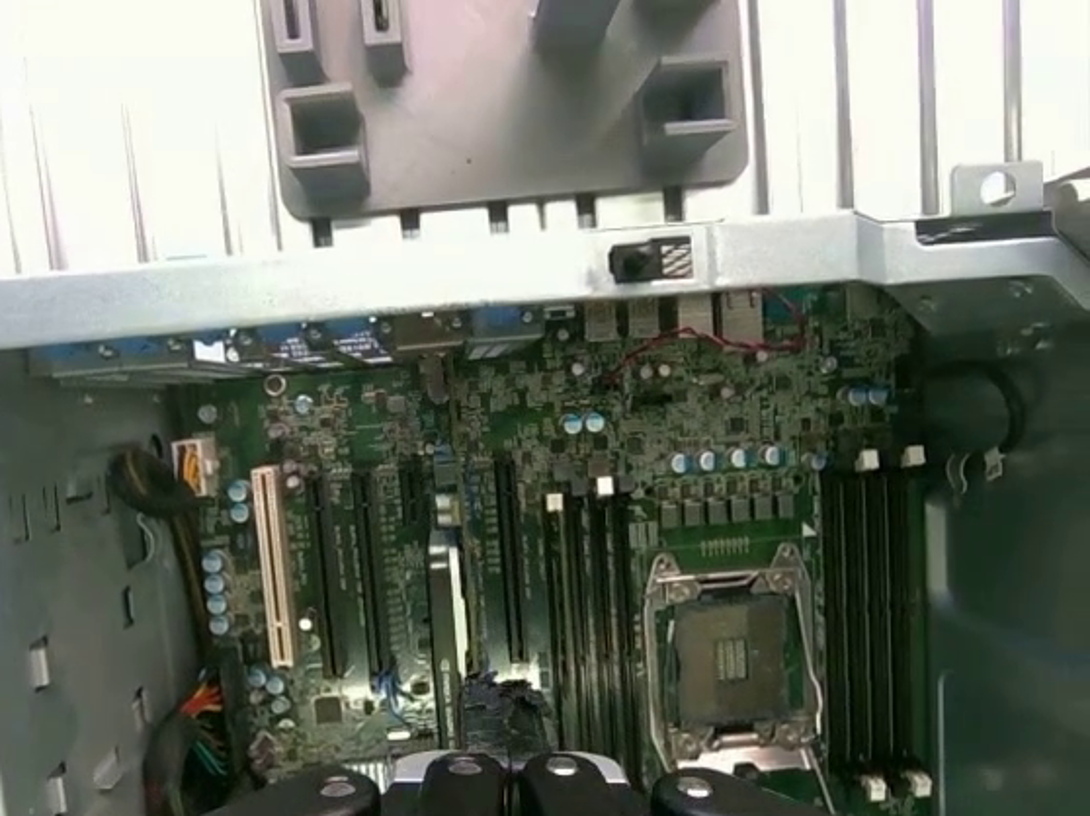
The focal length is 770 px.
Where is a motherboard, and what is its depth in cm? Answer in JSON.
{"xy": [610, 530], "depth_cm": 33.8}
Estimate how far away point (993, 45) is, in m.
0.349
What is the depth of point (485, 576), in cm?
34.0
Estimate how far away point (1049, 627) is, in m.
0.277
